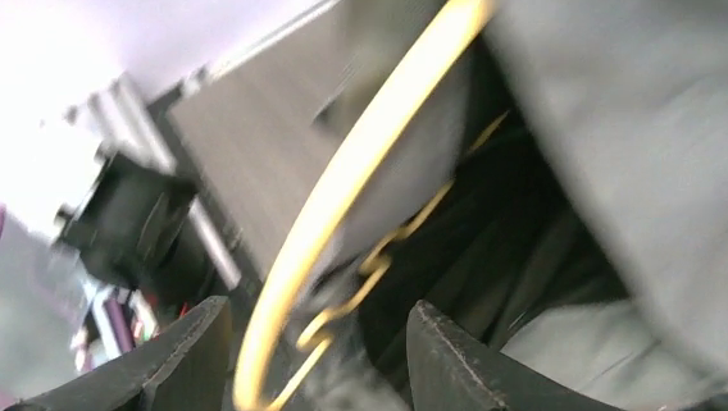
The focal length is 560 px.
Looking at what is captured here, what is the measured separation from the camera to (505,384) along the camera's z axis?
87mm

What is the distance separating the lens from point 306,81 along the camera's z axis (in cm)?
58.1

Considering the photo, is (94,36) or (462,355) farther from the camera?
(94,36)

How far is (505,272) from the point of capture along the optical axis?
1.290 feet

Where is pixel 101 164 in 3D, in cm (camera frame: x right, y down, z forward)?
(-16.4, -2.6, 33.8)

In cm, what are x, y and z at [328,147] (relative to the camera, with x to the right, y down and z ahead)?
(-3.4, -5.3, 52.4)

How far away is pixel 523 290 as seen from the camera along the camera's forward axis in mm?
390

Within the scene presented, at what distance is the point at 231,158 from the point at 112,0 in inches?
8.99

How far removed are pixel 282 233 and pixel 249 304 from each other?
0.229 ft

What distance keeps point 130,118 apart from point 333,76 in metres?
0.23

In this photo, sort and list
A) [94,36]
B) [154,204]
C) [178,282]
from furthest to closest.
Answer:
[94,36], [178,282], [154,204]

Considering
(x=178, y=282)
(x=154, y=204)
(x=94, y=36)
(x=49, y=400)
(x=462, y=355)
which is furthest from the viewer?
(x=94, y=36)

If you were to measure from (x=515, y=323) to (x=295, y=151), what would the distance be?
26.0 cm

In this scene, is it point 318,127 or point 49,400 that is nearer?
point 49,400

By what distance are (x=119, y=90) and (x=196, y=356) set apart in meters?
0.61

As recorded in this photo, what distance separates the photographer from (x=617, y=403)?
0.35 metres

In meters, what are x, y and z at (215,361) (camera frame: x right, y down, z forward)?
(-0.035, 0.037, 0.125)

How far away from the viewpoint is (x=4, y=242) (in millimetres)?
544

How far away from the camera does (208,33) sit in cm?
67.6

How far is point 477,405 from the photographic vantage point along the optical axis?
81 millimetres

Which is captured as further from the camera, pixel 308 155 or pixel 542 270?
pixel 308 155

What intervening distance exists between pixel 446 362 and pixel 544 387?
0.064 feet

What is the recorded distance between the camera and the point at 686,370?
13.76 inches
